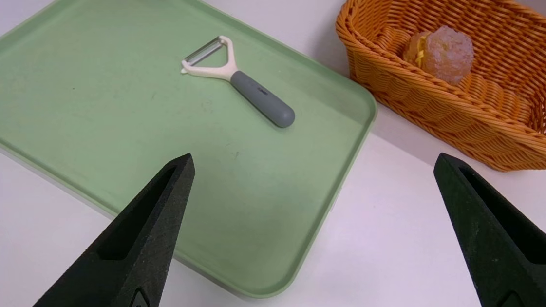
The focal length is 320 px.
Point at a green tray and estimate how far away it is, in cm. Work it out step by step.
Location: (69, 122)
Edges: (7, 33), (331, 207)
Size in pixels = sqrt((331 - 7)**2 + (207 - 33)**2) = 368 px
Physical size ~ 38.5 cm
Depth = focal length * physical size / size in pixels = 320 * 38.5 / 368 = 33.5 cm
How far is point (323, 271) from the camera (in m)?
0.29
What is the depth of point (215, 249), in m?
0.28
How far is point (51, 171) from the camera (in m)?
0.29
